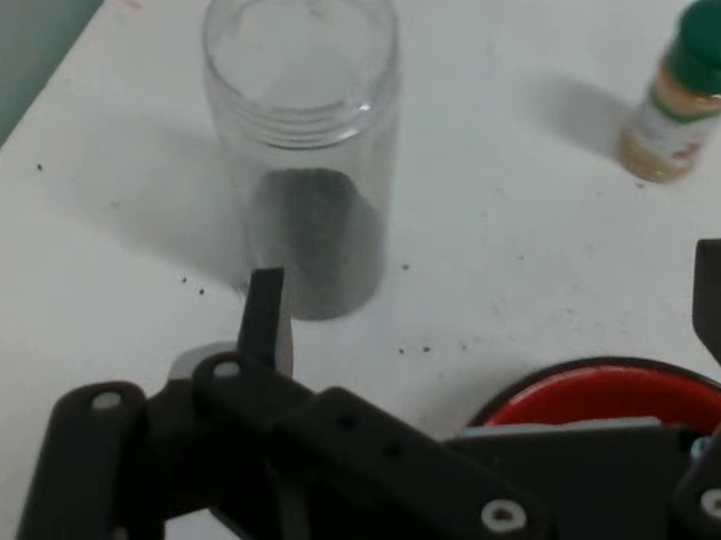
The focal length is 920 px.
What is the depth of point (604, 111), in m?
0.48
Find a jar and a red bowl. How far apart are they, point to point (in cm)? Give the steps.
Jar: pixel (302, 32), depth ≈ 27.3 cm
Red bowl: pixel (589, 389), depth ≈ 35.3 cm
Offset across the image ≈ 16.4 cm
Depth offset = 35.3 − 27.3 = 8.0 cm
Total distance = √(offset across the image² + depth offset²) = √(16.4² + 8.0²) = 18.2 cm
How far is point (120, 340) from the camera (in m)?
0.42
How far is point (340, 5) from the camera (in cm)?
27.5
